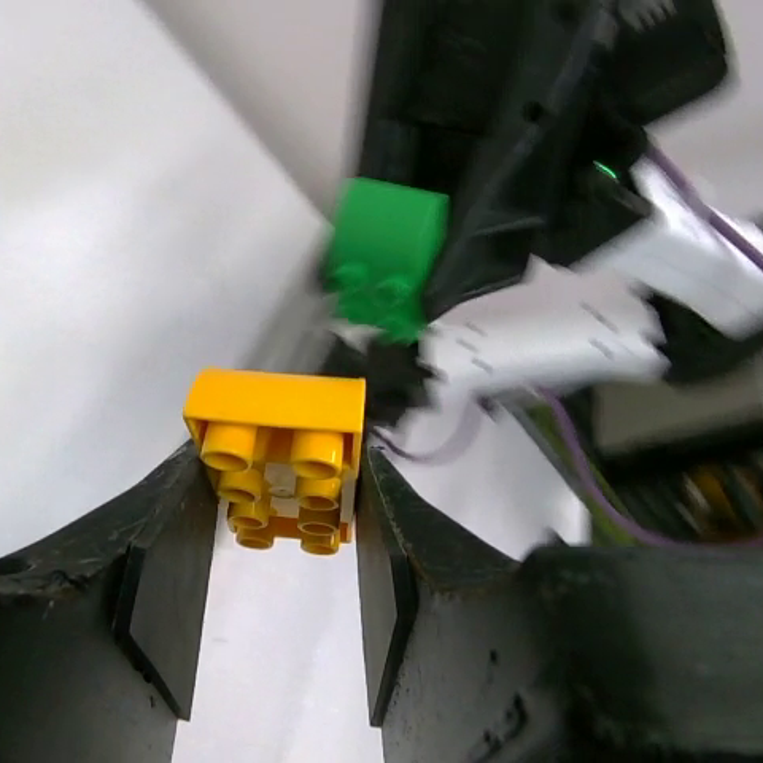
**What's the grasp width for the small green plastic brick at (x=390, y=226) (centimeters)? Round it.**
3cm.

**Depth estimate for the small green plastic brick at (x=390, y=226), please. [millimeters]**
185mm.

